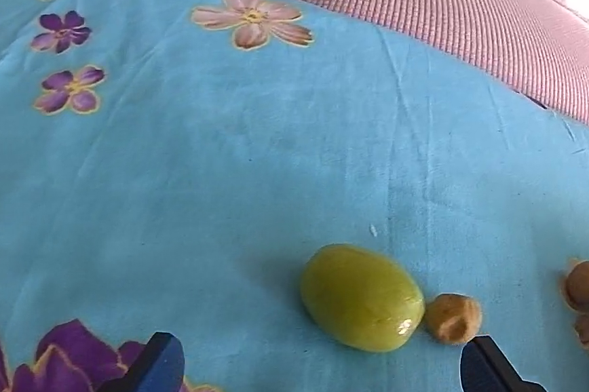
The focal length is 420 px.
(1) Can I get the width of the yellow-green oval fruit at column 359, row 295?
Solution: 0.048 m
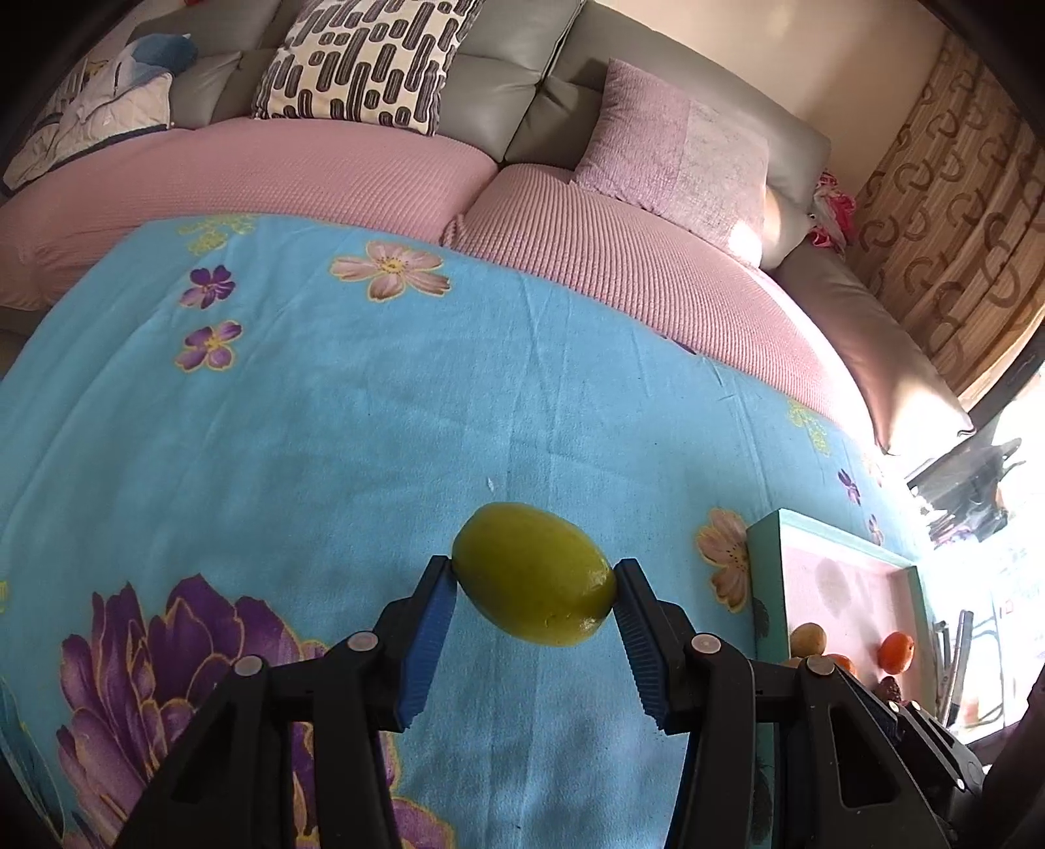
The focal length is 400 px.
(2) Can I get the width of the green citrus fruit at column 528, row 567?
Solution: 0.048 m
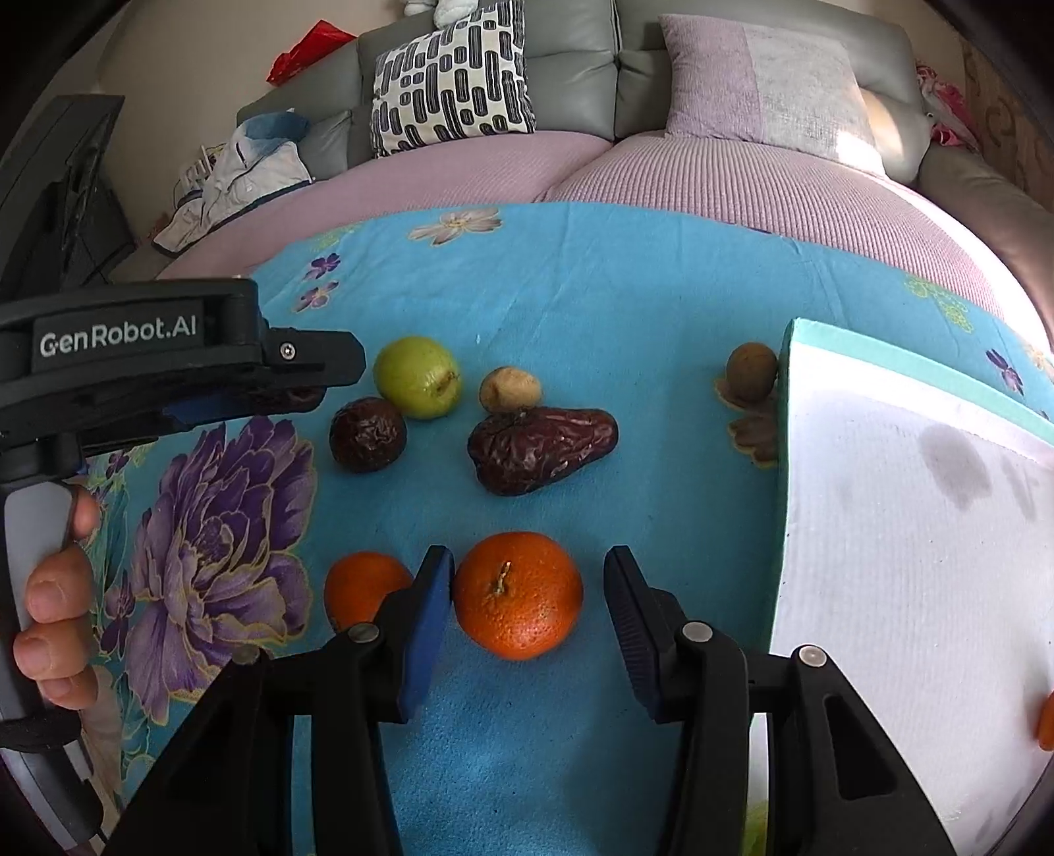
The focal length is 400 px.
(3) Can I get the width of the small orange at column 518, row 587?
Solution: 0.036 m
